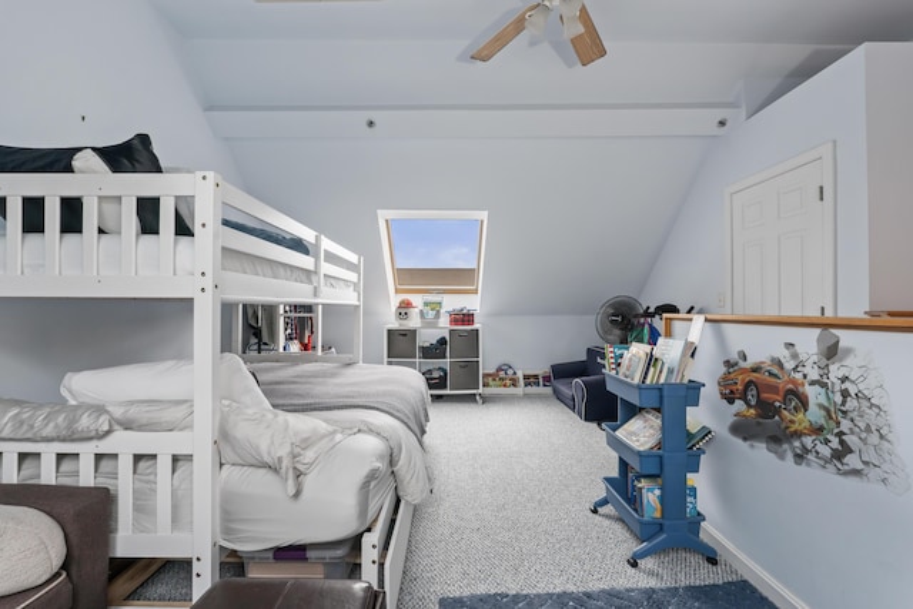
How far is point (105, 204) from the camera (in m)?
1.257
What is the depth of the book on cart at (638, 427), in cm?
190.4
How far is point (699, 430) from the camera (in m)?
1.773
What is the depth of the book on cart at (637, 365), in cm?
191.4
